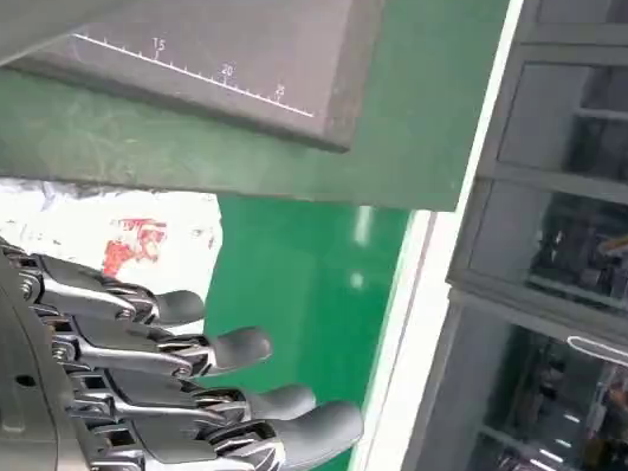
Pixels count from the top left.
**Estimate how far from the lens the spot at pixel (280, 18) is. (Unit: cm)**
30.3 cm.

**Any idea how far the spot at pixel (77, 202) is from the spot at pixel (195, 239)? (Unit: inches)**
4.0 in.

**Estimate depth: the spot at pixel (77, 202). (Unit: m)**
0.285 m.

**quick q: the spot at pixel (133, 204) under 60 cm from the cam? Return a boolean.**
True

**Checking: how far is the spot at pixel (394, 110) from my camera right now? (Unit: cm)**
49.8 cm.

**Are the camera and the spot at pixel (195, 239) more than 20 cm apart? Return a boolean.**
True

